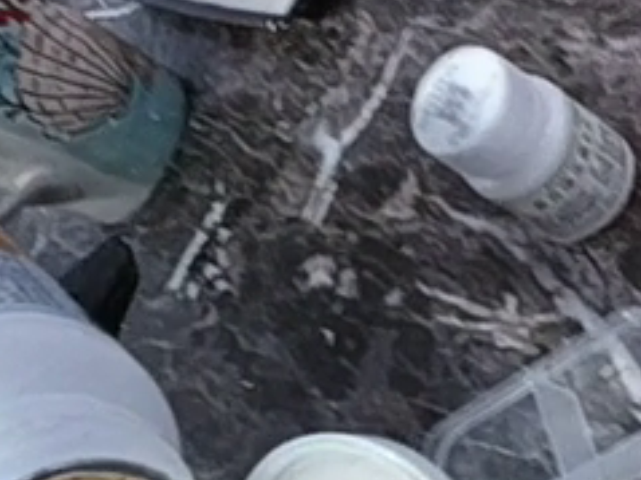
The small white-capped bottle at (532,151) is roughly 1.1 inches across.
